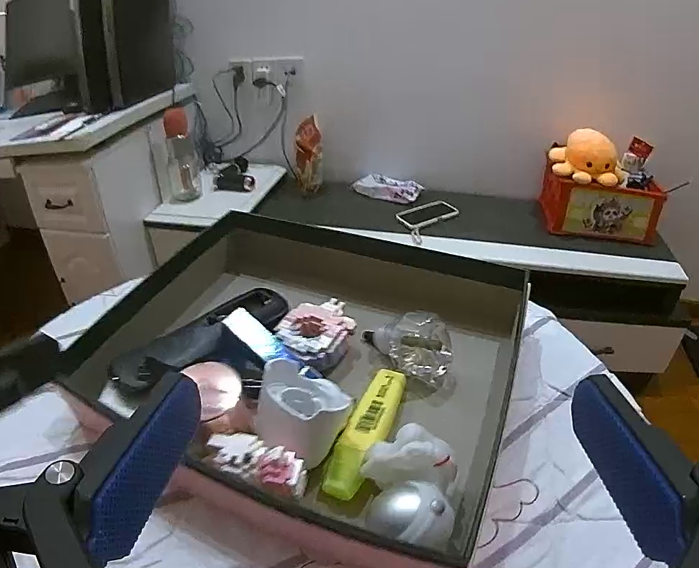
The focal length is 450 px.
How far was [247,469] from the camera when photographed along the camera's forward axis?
21.7 cm

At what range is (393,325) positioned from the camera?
318 millimetres

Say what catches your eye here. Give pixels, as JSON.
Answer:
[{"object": "box", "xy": [490, 426]}]

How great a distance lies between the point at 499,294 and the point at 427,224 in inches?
32.21

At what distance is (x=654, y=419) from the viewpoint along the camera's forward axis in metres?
1.00

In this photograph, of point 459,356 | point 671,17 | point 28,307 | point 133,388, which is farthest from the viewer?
point 28,307

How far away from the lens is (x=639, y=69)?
3.129 ft

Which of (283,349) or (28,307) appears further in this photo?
(28,307)

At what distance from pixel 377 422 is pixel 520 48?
1.13 metres

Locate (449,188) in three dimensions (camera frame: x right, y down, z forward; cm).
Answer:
(30.1, -29.0, 130.8)

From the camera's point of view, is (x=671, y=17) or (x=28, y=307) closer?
(x=671, y=17)

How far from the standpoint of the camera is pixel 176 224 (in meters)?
1.11

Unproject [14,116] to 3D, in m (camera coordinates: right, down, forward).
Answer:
(-1.265, -0.582, 1.217)

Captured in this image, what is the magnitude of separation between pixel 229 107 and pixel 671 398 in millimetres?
1633

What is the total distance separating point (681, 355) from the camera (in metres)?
1.18

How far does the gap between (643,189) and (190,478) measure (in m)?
1.23

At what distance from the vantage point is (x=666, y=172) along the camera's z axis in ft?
3.60

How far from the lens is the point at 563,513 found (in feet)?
0.71
